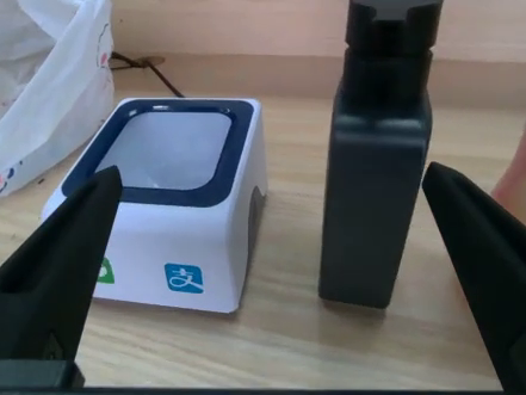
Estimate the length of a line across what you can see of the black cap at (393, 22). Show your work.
Real size ≈ 2.7 cm
Endpoints: (348, 21), (438, 24)
Size in pixels = sqrt((438 - 348)^2 + (24 - 21)^2) = 90 px
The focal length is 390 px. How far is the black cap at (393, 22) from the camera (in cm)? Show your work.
Distance from the camera = focal length * real size / size in pixels = 390 * 2.7 / 90 = 11.7 cm
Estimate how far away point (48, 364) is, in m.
0.06
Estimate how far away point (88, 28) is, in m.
0.30
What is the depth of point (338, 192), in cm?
14.9
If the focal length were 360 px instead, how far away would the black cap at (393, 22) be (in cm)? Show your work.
Distance from the camera = focal length * real size / size in pixels = 360 * 2.7 / 90 = 10.8 cm
